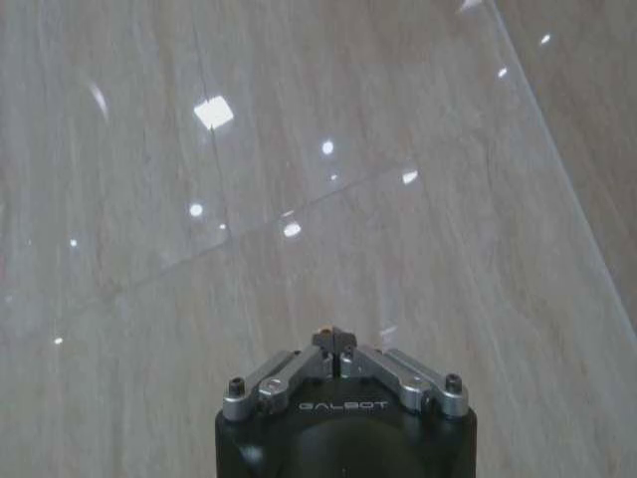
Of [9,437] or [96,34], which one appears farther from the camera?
[96,34]

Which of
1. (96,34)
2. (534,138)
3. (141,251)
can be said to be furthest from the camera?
(96,34)

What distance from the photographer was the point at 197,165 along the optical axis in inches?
20.66

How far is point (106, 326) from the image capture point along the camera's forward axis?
50.2cm

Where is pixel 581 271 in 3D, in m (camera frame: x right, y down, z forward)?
(0.344, 0.025, 0.410)

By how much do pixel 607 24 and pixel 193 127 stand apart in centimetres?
55.8

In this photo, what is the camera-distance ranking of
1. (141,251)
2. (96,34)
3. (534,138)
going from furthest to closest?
(96,34) > (141,251) > (534,138)

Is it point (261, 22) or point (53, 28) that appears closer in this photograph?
point (261, 22)

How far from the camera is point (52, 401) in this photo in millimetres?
496

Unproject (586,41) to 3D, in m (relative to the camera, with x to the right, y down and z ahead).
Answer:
(0.304, -0.174, 0.355)

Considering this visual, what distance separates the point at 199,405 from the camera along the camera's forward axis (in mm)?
464

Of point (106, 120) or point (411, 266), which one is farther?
point (106, 120)

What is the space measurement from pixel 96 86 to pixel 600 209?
81.7cm

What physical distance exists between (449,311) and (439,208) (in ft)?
0.36

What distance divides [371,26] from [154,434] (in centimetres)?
58.4

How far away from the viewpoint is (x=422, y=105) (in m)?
0.48

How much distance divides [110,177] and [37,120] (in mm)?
201

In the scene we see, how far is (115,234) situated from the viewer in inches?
20.70

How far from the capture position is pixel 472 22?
0.49 metres

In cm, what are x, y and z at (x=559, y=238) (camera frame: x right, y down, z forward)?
(32.4, -0.7, 42.2)

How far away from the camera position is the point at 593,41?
34.7 centimetres

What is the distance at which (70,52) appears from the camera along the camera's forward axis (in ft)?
2.02

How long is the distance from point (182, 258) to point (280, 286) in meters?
0.16
